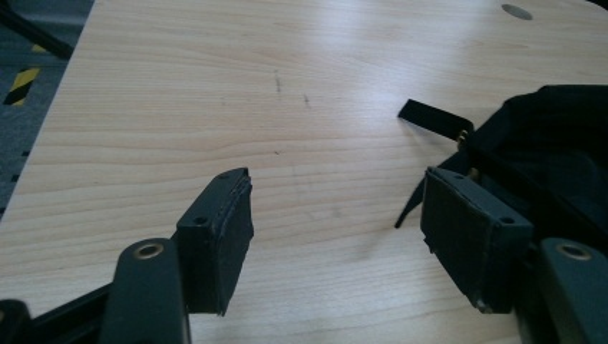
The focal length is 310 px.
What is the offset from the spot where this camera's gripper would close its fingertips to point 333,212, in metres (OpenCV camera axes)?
(0.008, 0.016, 0.069)

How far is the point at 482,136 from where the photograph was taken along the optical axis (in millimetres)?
189

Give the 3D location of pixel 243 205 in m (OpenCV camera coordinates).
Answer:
(-0.018, 0.010, 0.090)

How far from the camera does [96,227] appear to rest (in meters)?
0.153

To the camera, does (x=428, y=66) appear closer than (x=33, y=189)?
No

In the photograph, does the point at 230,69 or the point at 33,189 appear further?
the point at 230,69

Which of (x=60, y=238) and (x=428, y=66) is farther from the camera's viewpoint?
(x=428, y=66)

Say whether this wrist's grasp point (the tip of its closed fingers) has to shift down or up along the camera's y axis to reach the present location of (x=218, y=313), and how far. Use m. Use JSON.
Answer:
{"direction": "down", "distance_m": 0.026}

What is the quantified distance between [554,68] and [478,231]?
1.355ft

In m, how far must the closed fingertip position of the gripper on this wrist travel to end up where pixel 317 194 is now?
0.076

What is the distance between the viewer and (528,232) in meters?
0.068

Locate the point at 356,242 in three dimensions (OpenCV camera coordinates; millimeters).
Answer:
(29, 39, 174)

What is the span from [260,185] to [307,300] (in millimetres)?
70

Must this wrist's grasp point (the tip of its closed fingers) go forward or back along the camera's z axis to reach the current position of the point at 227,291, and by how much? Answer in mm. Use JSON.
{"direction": "back", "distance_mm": 36}

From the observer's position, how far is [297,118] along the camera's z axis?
0.229 metres

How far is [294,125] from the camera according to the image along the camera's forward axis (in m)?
0.224

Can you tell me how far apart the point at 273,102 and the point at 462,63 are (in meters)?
0.225

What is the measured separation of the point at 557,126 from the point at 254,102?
0.714ft

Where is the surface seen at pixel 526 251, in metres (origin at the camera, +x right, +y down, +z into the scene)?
(0.051, 0.018, 0.071)

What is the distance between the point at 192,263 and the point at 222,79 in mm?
198

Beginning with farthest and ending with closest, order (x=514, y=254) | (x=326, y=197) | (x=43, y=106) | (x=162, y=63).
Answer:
(x=43, y=106) → (x=162, y=63) → (x=326, y=197) → (x=514, y=254)

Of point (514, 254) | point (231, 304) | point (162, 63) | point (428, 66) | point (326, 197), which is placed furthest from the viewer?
point (428, 66)

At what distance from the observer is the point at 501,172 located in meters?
0.165

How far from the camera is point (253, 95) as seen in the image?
0.236 m

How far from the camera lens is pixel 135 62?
236 millimetres

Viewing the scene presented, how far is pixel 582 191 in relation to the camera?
19.3cm

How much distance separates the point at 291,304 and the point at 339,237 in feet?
0.149
